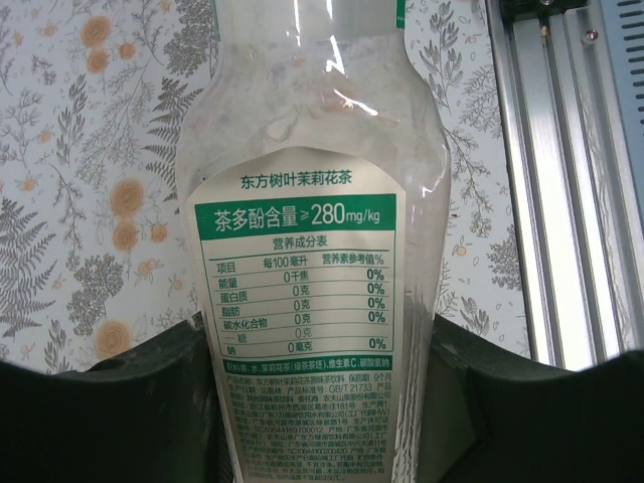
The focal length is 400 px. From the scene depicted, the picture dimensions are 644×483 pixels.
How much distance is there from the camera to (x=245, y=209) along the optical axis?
75 mm

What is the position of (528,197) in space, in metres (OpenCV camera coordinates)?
(0.176, -0.037, 0.328)

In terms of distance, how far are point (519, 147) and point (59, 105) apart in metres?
0.492

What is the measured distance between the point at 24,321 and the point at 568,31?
59.9cm

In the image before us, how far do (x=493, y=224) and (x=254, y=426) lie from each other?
29.5 cm

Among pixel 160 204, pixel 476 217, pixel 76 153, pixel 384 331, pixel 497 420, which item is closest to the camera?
pixel 497 420

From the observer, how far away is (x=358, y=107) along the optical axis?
7.1 centimetres

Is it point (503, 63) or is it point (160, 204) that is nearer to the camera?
point (503, 63)

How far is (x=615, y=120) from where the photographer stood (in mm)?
324

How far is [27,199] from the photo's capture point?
0.438m

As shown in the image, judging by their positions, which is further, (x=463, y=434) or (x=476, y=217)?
(x=476, y=217)

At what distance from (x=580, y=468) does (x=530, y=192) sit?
32.7cm

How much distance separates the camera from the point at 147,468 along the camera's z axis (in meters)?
0.061

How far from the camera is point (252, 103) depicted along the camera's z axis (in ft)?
0.239

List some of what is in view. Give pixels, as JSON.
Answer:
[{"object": "clear bottle", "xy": [302, 141]}]

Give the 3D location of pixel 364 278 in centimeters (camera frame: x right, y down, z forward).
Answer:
(0.9, 0.7, 7.9)

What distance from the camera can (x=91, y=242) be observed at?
16.17 inches

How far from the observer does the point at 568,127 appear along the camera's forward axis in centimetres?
33.1
